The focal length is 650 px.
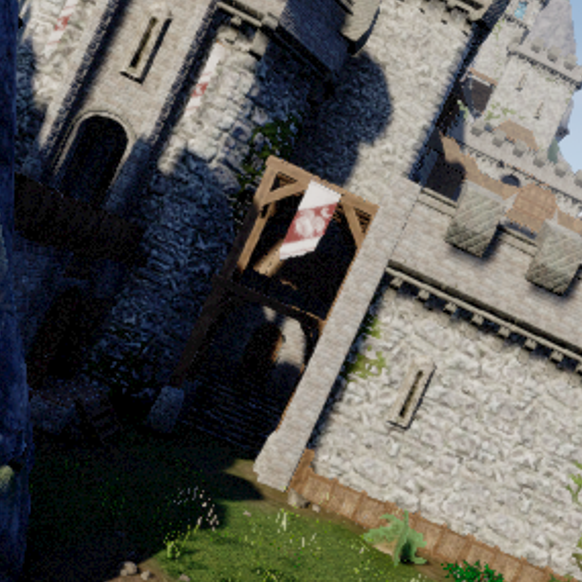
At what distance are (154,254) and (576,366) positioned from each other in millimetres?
15123

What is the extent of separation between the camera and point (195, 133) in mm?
23932

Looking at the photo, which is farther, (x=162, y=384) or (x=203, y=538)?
(x=162, y=384)

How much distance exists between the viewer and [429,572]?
19.3 m

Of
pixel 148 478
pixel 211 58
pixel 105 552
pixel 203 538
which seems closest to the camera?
pixel 105 552

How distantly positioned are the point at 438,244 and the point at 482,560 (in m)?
10.8

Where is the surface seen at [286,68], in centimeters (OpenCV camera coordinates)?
(6, -808, 2479)

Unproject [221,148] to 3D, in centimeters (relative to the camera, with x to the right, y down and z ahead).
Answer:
(-224, -497, 2407)

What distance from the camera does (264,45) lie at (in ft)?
77.4

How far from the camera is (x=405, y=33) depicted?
2766 centimetres

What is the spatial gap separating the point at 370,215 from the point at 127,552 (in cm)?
1320

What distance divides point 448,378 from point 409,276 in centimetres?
369

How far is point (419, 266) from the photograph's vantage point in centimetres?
2091

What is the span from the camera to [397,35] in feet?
90.8

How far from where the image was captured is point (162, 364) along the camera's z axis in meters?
25.0

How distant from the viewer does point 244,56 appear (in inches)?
942

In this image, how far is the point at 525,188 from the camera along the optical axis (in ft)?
219

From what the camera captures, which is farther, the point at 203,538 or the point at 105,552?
the point at 203,538

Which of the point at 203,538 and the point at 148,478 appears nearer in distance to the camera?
the point at 203,538

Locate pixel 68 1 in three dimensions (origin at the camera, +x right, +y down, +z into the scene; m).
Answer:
(-7.17, -9.60, 23.95)

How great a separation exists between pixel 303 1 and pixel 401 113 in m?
6.23

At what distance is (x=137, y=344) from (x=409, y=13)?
684 inches

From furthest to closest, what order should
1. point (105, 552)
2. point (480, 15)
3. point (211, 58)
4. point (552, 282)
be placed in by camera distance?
point (480, 15) > point (211, 58) > point (552, 282) > point (105, 552)
